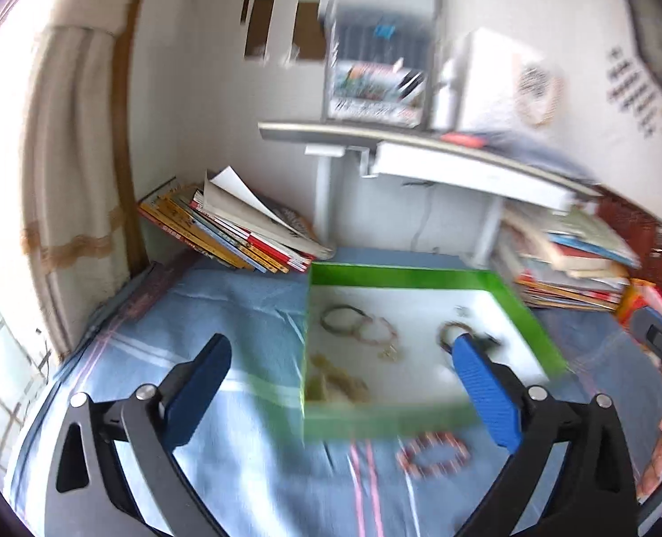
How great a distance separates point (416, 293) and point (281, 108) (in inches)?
15.63

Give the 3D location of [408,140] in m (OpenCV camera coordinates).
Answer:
(0.069, -0.115, 0.220)

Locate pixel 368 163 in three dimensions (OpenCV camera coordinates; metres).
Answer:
(0.034, -0.097, 0.238)

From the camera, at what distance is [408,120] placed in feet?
1.055

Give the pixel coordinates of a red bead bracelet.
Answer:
(434,455)

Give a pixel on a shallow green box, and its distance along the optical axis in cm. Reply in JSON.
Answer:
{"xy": [398, 277], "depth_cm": 35.5}

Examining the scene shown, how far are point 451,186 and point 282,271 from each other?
0.378 m

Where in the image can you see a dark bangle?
(340, 318)

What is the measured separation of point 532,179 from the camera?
0.223m

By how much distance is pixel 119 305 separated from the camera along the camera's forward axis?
1.014 feet

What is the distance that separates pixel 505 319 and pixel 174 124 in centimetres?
65.8

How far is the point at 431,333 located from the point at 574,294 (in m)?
0.338

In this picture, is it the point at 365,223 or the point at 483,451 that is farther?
the point at 365,223

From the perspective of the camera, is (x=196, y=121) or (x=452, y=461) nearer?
(x=452, y=461)

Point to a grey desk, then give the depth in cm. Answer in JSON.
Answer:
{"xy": [385, 139], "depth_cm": 21.9}

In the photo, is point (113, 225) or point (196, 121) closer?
point (113, 225)

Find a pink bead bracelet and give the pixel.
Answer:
[379, 331]

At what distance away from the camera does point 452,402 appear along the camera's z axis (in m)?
0.180

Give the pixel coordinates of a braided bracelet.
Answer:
[444,332]

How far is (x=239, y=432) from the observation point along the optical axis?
0.209m

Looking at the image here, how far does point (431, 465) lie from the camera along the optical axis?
189 millimetres

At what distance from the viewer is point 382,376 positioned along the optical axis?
0.931ft

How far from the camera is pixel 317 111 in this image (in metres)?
0.442
